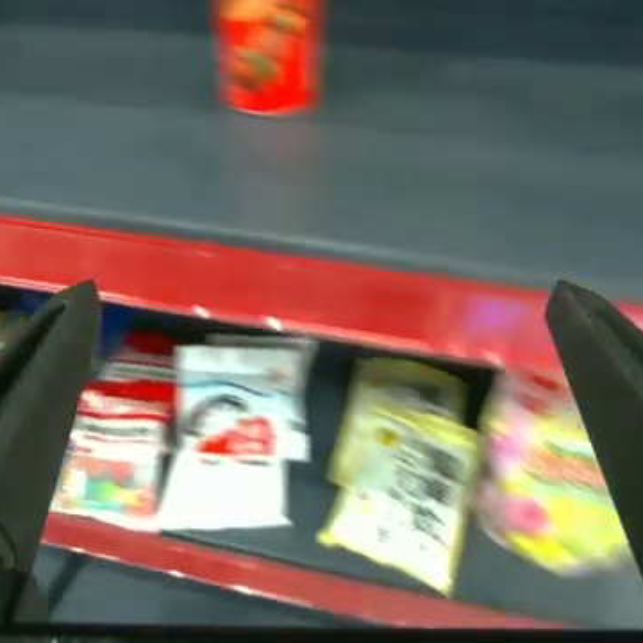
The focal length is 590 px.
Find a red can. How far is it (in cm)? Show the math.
Position in the image: (268, 52)
Endpoints: (218, 58), (320, 58)
Size in the image = 320 − 218 = 102 px
Physical size ≈ 7.1 cm
Distance = focal length × physical size ÷ size in the image = 590 × 7.1 ÷ 102 = 41.1 cm
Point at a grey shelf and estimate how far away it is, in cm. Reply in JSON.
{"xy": [295, 268], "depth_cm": 30.1}
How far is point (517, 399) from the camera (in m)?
0.549
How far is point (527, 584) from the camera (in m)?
0.599
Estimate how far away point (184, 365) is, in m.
0.730
